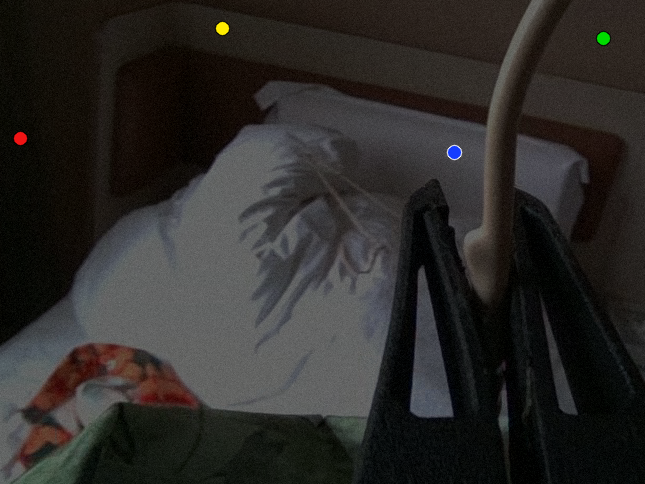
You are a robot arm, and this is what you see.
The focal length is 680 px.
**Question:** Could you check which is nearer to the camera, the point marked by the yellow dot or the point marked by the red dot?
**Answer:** Looks like the point marked by the yellow dot.

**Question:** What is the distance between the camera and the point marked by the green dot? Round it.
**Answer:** Close to 1.5 m.

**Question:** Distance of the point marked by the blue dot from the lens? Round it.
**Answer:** That's 1.5 m.

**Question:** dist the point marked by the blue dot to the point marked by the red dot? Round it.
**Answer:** Around 1.3 m, point to point.

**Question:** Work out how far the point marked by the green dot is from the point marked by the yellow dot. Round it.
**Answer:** Straight line: 0.9 m.

